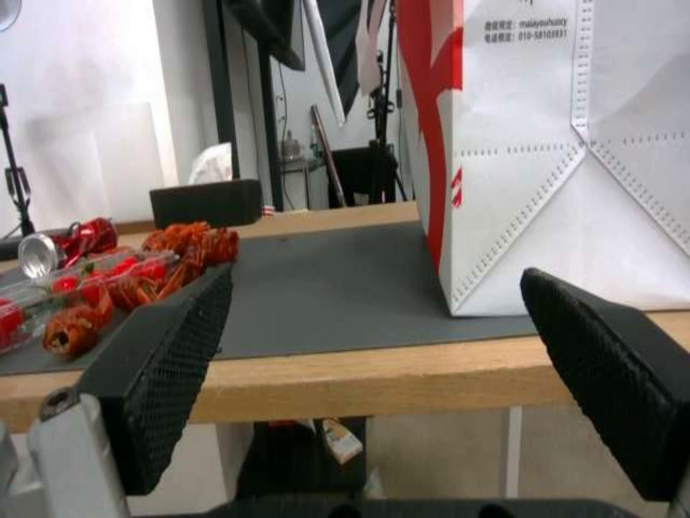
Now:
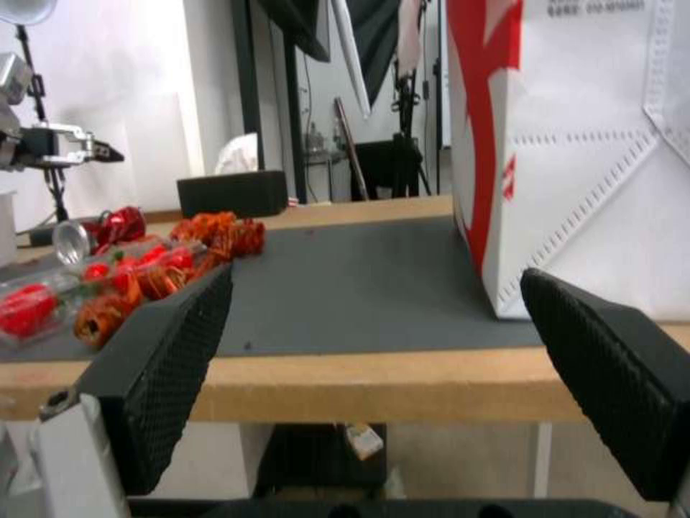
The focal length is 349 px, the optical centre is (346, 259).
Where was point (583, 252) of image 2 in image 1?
[525, 252]
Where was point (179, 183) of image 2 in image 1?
[152, 193]
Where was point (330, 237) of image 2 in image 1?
[303, 244]
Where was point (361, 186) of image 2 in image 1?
[339, 193]
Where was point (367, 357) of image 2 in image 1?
[331, 356]
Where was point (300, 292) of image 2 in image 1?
[271, 298]
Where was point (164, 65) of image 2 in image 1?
[135, 75]
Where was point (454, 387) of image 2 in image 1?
[408, 379]
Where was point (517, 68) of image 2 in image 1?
[460, 89]
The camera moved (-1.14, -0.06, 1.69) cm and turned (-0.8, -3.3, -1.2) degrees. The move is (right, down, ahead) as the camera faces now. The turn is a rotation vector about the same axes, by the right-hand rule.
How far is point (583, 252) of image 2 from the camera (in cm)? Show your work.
Same point in image 1: (525, 252)
Lens distortion: small
With the camera's turn undone = (525, 252) rotated by (0.8, 3.3, 1.2) degrees = (551, 251)
Disparity in x = 551 - 583 = -32 px
Pixels from centre = 551 - 346 = 205 px
Depth = (focal length * move right - pixels from centre * move ahead) / disparity = (349 * (-1.14) - 205 * 1.69) / (-32) = (-397.86 - 346.45) / (-32) = -744.31 / (-32) = 23.3 cm
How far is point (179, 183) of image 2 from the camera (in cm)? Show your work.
Same point in image 1: (152, 193)
Lens distortion: small, but non-square pixels can throw off triangulation
Estimated depth: about 79.2 cm
